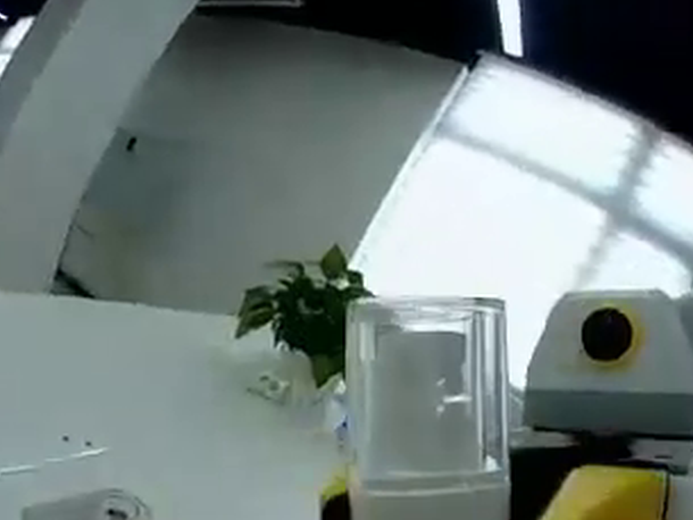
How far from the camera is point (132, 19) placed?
231.1 cm

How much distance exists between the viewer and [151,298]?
10.001 feet

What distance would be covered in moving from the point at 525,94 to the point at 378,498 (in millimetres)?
2878

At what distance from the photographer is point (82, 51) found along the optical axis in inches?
85.07

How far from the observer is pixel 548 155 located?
2.447 meters

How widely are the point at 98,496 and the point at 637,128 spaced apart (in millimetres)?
2892

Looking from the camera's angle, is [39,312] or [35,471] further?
[39,312]

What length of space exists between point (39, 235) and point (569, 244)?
294.9 centimetres

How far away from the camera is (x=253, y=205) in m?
2.917

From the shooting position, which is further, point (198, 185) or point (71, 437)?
point (198, 185)

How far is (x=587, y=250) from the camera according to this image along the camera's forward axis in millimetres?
2277

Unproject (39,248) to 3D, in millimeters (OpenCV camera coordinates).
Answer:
(-1831, -189, 2458)

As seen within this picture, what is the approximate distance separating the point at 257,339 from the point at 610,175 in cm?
200.2

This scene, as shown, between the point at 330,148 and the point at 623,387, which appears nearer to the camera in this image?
the point at 623,387

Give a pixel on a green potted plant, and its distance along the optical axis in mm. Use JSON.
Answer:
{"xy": [310, 305], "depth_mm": 1044}

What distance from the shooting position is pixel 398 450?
3.04 inches

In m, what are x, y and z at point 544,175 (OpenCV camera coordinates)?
(1.037, -0.496, 2.431)

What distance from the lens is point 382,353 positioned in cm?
8.3
